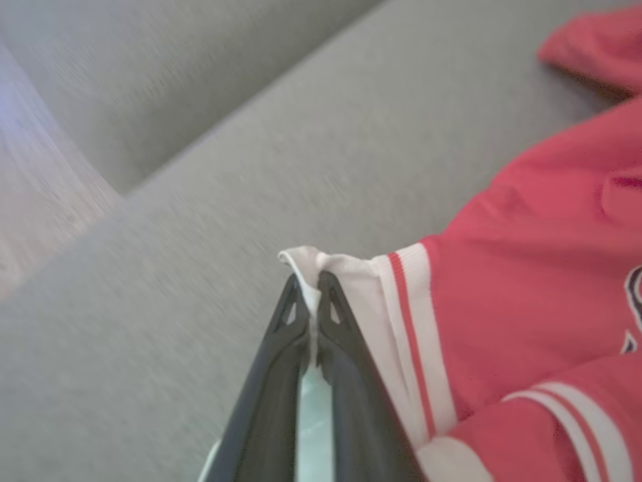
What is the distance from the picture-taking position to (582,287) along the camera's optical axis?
0.486 ft

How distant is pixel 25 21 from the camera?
353mm

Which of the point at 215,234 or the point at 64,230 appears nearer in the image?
the point at 215,234

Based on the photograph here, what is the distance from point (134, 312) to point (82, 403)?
0.050m

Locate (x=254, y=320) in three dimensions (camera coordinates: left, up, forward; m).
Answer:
(0.033, -0.040, 0.161)

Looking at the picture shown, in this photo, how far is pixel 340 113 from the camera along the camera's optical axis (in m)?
0.211

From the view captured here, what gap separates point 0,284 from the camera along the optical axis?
1.938 ft

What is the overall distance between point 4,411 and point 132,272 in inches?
3.84

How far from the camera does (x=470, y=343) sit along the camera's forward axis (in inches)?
5.75

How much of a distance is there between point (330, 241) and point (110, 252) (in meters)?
0.132

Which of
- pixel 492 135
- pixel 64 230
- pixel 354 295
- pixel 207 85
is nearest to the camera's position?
pixel 354 295

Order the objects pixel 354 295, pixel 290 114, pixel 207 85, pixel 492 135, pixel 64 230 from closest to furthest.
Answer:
pixel 354 295 → pixel 492 135 → pixel 290 114 → pixel 207 85 → pixel 64 230

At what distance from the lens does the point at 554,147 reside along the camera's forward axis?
176 millimetres

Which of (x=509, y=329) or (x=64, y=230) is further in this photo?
(x=64, y=230)

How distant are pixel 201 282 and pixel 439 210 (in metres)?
0.132

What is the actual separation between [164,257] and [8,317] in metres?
0.105

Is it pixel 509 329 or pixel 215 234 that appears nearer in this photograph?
pixel 509 329

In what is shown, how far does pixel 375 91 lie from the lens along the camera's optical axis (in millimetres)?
215

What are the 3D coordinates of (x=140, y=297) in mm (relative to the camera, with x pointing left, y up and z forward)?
(99, -31, 175)

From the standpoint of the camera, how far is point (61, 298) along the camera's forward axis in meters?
0.182

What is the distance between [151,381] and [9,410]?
0.084 metres

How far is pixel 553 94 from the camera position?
0.660 ft

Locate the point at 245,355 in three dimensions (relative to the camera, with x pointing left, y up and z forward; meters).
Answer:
(0.036, -0.055, 0.154)
